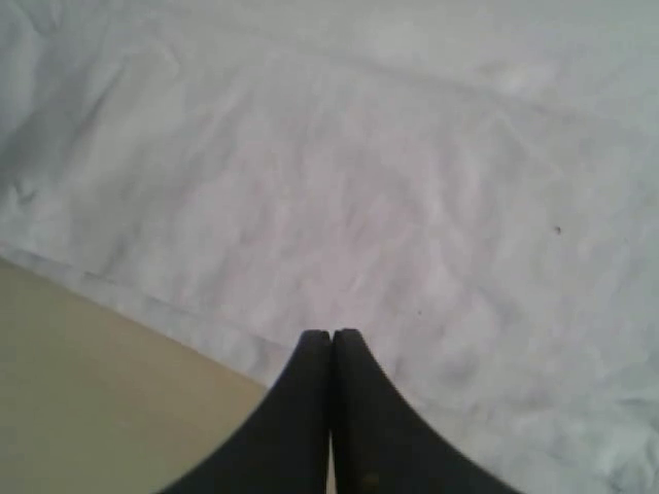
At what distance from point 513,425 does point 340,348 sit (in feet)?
0.431

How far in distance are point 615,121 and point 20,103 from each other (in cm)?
23.2

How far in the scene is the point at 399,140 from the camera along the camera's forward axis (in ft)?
0.648

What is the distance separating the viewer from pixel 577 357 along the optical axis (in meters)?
0.202

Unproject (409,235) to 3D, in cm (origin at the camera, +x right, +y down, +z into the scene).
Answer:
(3.3, 0.3, 20.3)

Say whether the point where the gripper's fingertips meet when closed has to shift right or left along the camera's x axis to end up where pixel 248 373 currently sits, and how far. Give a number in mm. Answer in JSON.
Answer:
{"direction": "left", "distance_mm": 33}

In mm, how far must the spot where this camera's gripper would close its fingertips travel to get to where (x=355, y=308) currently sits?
82

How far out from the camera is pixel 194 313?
0.200m

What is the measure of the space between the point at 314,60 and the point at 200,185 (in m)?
0.065

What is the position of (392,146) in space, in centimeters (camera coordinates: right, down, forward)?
(2.5, -3.2, 19.8)

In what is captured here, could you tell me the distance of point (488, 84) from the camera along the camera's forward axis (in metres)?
0.204

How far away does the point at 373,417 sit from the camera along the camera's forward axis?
0.080 metres

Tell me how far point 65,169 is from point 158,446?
0.372 ft

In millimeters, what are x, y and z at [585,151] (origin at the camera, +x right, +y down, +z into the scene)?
(103, -30, 205)

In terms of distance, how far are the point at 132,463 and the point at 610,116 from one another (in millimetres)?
234

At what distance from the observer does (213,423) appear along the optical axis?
201mm

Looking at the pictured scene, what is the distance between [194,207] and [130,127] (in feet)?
0.125

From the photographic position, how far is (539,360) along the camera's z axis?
0.663 feet

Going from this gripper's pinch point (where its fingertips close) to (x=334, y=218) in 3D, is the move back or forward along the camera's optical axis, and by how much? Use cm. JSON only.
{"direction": "forward", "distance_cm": 7.7}

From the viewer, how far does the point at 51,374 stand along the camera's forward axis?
0.200m

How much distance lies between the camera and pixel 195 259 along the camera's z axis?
199 mm

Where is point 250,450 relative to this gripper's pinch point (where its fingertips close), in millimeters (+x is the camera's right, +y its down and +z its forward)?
(-12, -3, -50)
